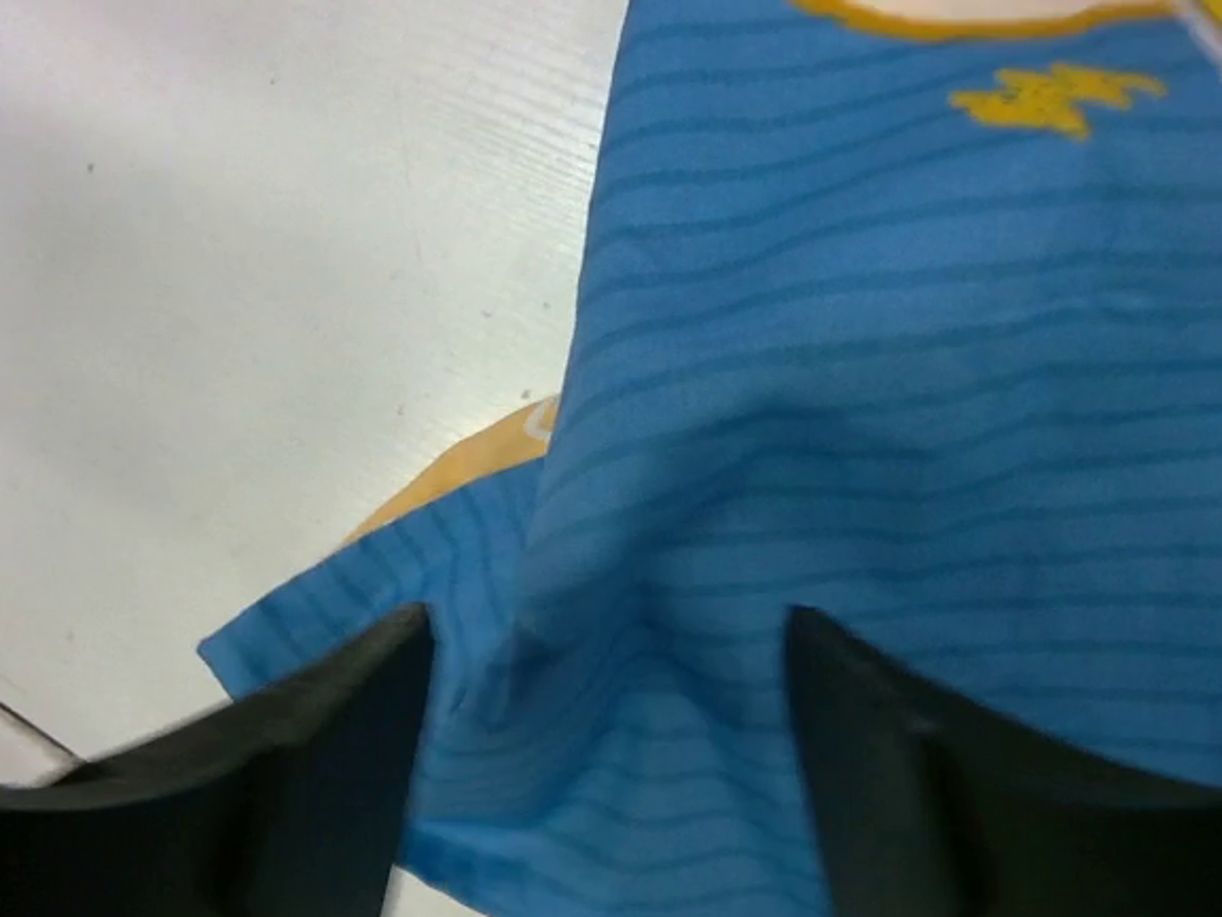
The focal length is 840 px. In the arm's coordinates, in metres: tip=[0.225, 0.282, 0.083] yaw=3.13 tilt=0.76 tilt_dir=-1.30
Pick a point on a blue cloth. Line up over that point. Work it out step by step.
Blue cloth: at (1047, 486)
Where the gripper would land: (684, 547)
Error right in the image: about 0.086 m
Error up in the image: about 0.019 m
Image right, in the arm's axes = (cos(yaw), sin(yaw)) = (cos(3.13), sin(3.13)) = (-1.000, 0.012)
Image up, in the arm's axes = (-sin(yaw), cos(yaw)) = (-0.012, -1.000)
Move = error right * image right + error up * image up = 0.086 * (-1.000, 0.012) + 0.019 * (-0.012, -1.000) = (-0.086, -0.018) m
Target = tip + move = (0.225, 0.282) + (-0.086, -0.018) = (0.139, 0.264) m
Length of the move = sqrt((-0.086)^2 + (-0.018)^2) = 0.088 m
Lined up before the move (within 0.02 m)? 0.088 >= 0.02, so no
